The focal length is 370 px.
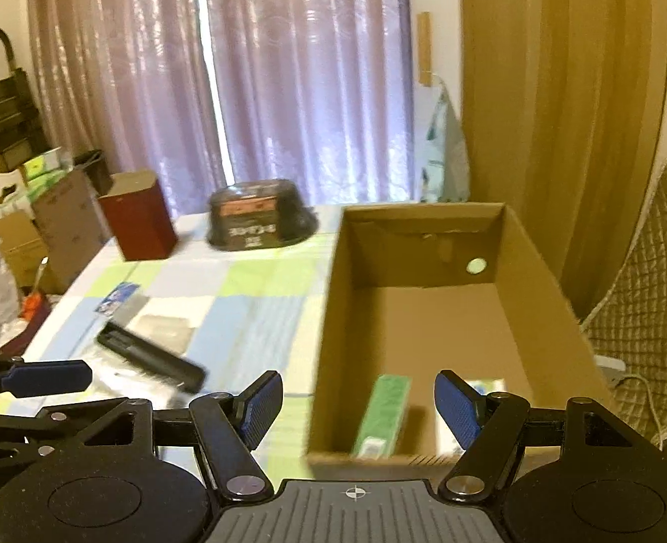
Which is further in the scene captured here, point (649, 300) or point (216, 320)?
point (649, 300)

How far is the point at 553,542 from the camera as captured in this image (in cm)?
3.7

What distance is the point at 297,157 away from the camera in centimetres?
156.5

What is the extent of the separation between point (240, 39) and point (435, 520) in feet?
5.296

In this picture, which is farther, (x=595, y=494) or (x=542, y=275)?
(x=542, y=275)

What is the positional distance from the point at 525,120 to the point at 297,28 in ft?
3.406

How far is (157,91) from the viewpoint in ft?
4.491

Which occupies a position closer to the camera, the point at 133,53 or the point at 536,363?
the point at 536,363

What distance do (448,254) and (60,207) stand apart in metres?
1.331

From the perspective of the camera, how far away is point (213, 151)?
152.8cm

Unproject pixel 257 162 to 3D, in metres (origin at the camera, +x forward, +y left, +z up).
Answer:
(1.581, 0.337, 0.477)

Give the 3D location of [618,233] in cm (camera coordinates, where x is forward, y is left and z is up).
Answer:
(73.2, -70.2, 10.4)

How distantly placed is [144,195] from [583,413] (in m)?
0.660

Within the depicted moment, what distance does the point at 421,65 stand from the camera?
2.983 feet

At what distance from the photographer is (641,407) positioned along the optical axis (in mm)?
548

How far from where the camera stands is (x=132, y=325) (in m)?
0.514

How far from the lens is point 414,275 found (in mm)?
505

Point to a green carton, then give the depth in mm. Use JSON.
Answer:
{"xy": [386, 412], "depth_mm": 295}

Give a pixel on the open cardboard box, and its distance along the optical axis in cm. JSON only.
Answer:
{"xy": [456, 211], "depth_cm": 44.3}
